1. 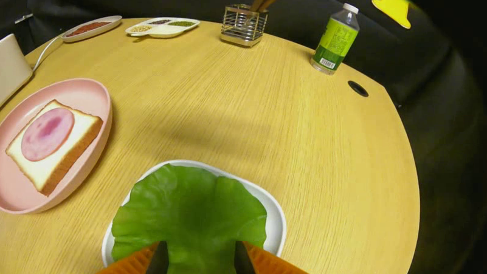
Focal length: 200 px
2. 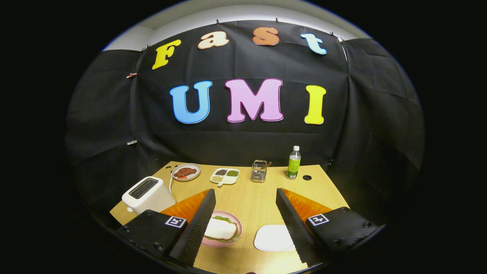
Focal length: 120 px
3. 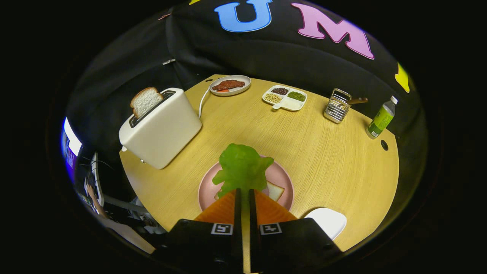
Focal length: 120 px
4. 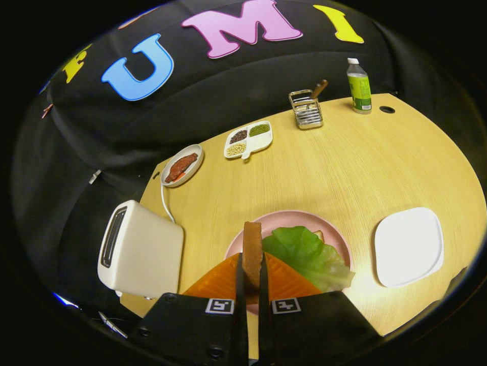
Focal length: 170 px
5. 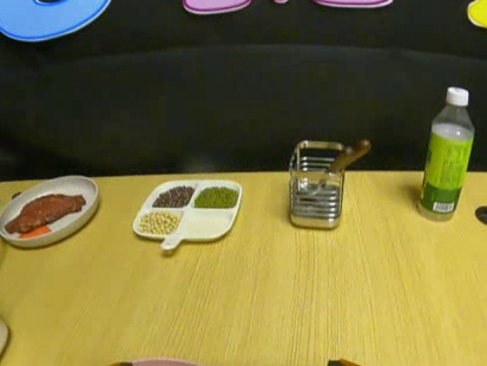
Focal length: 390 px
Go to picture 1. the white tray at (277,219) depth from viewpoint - 15.6 centimeters
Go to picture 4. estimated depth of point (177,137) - 70.2 centimeters
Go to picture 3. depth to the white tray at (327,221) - 17.1 centimeters
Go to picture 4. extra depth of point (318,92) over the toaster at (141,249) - 6.1 centimeters
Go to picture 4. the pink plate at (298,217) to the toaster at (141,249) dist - 28.5 centimeters
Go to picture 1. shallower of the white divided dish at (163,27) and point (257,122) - point (257,122)
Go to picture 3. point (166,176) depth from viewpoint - 28.8 centimeters
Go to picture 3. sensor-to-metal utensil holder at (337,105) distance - 30.8 centimeters
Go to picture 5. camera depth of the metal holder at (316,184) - 50.1 centimeters
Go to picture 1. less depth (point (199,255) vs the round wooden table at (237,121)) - point (199,255)
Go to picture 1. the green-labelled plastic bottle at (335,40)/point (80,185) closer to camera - point (80,185)
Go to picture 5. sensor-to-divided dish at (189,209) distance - 57.8 centimeters
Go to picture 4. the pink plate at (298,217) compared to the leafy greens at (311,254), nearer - the leafy greens
